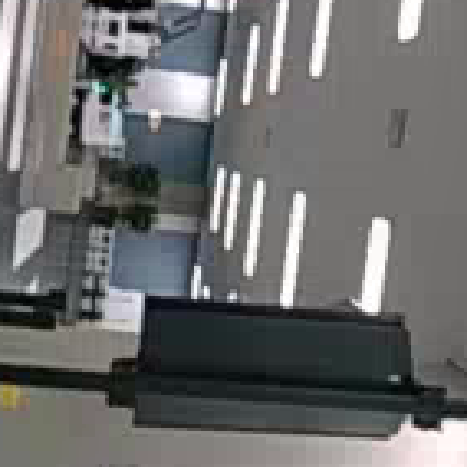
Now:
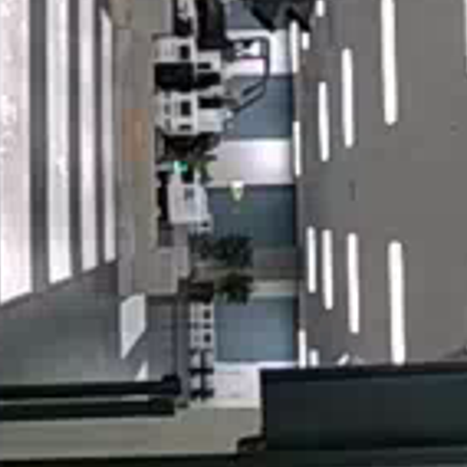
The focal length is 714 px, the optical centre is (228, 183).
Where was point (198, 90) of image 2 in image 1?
[130, 11]
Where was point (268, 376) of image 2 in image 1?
[152, 303]
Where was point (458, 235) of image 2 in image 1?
[363, 194]
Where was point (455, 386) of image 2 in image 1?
[331, 333]
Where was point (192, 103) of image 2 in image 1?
[121, 24]
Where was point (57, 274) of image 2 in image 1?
out of view
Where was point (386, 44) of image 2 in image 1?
out of view
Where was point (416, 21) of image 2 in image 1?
out of view
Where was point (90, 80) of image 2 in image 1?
out of view
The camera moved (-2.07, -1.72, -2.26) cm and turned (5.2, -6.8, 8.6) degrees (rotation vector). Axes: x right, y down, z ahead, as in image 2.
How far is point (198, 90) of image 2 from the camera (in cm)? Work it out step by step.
In image 1: (130, 11)
Lens distortion: small
Without the rotation = (130, 11) rotated by (-5.2, 6.8, -8.6) degrees = (197, 89)
Shift in x = 197 - 198 = -1 px, too small to triangulate
Estimated depth ≈ 942.4 cm
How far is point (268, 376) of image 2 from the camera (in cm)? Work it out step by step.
In image 1: (152, 303)
Lens distortion: small
Without the rotation = (152, 303) rotated by (-5.2, 6.8, -8.6) degrees = (260, 374)
Shift in x = 260 - 268 = -8 px, too small to triangulate
Estimated depth ≈ 178.6 cm
